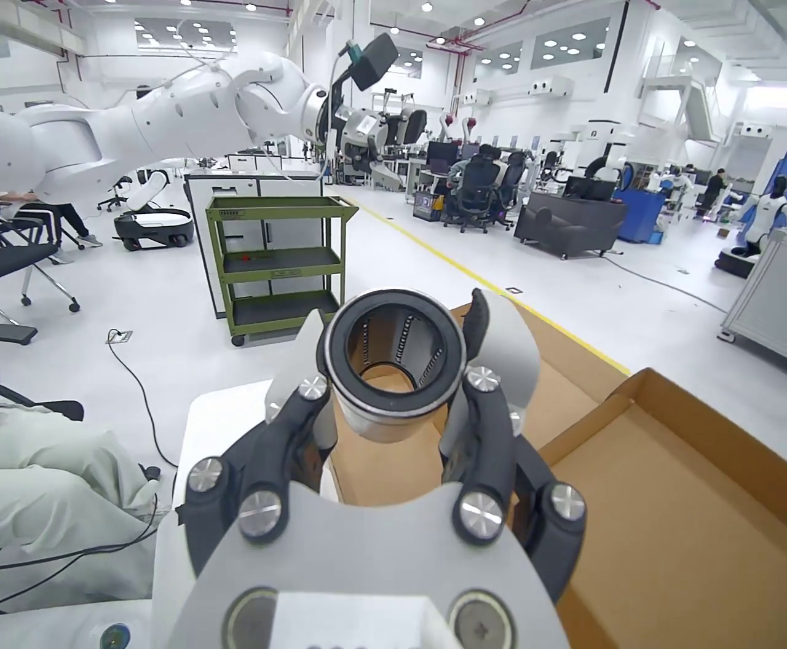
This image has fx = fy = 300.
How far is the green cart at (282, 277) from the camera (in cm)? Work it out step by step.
Physical span ≈ 71.0 cm
Opposite edges: (282, 197), (282, 330)
Apparent span = 330 - 197 = 133 px
Distance = focal length · physical span / apparent span = 300 · 71.0 / 133 = 160.2 cm
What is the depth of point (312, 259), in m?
1.620
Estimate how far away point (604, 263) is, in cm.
307.8
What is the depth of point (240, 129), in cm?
42.6
